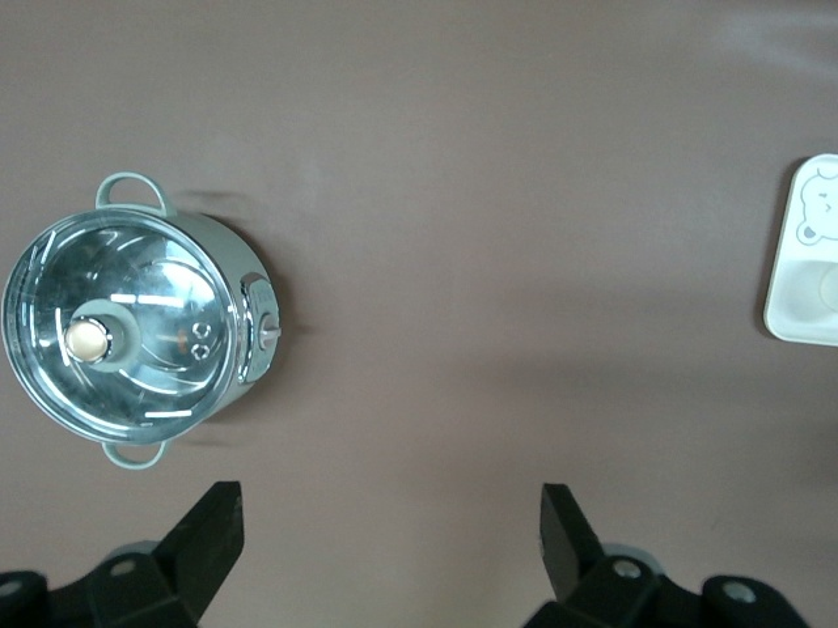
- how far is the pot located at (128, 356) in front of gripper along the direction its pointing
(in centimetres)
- 31.1 cm in the pointing direction.
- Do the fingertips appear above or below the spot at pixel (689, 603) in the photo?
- The fingertips appear above the spot at pixel (689, 603) in the photo.
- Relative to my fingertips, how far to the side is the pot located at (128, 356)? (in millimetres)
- 267 mm left, more or less.
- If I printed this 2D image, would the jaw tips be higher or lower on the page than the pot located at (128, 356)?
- The jaw tips are lower in the 2D image.
